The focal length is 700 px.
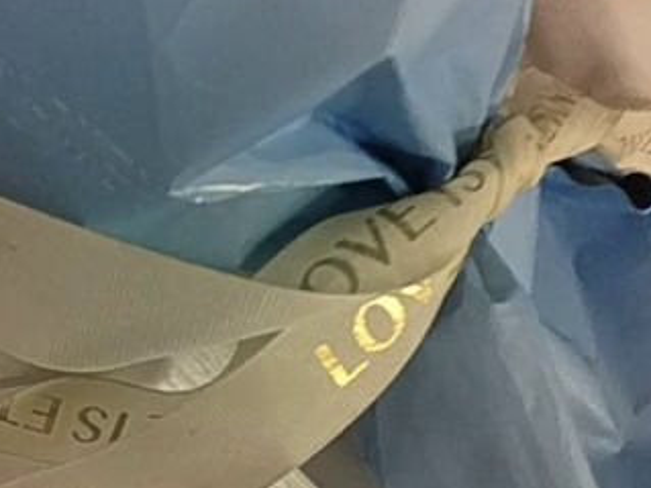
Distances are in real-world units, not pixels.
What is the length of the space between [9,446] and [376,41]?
10.7 centimetres

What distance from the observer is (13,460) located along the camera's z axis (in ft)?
0.441

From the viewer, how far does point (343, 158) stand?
111 millimetres

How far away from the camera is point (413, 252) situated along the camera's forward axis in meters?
0.117

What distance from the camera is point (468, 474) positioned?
146 millimetres

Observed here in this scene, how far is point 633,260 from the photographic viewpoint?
18.1 centimetres

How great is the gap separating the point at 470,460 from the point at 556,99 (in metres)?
0.082

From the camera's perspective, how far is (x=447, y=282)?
124mm

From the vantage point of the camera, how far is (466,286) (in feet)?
0.429

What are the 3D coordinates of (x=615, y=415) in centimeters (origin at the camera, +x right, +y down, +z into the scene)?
(7.8, 4.6, 17.3)

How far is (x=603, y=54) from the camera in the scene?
26.6 centimetres

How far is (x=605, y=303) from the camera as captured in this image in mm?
181

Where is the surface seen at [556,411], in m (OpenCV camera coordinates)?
(0.048, 0.035, 0.137)

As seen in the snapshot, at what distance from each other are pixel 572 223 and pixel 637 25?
0.158m

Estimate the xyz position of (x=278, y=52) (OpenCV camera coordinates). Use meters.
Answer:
(-0.006, -0.024, 0.086)

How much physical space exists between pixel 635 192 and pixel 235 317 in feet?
0.400

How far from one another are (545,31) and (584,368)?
5.37 inches
